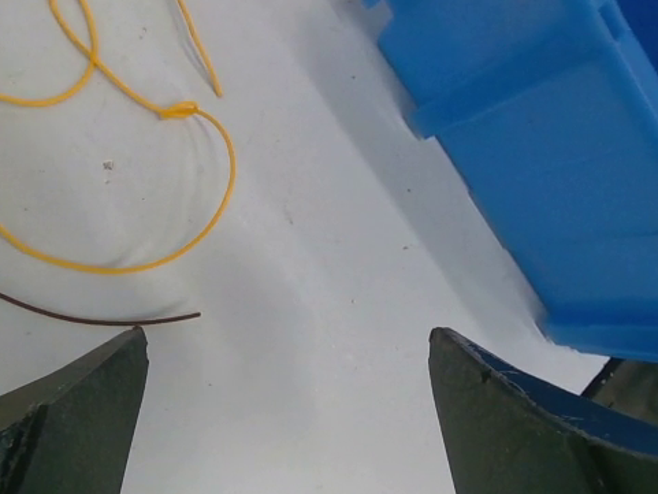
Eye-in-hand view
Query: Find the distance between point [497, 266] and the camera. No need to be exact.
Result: Its depth is about 29 cm.
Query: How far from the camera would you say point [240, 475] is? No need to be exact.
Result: About 22 cm from the camera.
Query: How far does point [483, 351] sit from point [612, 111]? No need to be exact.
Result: 12 cm
